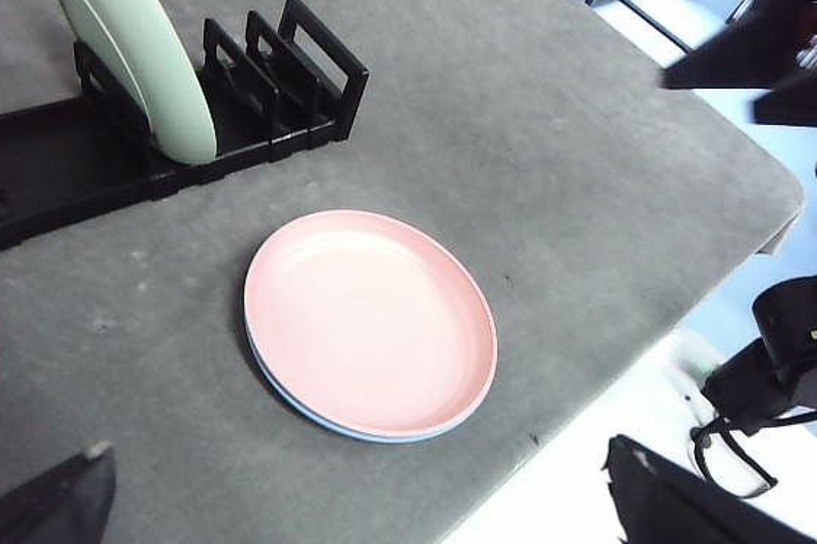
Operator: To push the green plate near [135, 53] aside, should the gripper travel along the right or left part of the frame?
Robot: left
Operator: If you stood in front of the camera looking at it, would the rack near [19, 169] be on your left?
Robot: no
